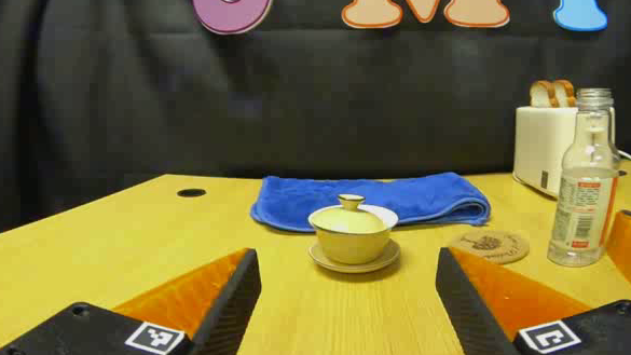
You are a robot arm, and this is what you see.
Input: Locate a round cork coaster and estimate the distance from the camera (meters).
Output: <493, 244>, 0.369 m
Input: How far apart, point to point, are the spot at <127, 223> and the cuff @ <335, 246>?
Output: No cuff in this image
Input: Where in the image can you see a pale yellow teacup?
Output: <353, 239>
Input: Locate a white toaster and estimate the distance from the camera (meters).
Output: <545, 144>, 0.472 m
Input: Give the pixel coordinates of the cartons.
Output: Not in the image
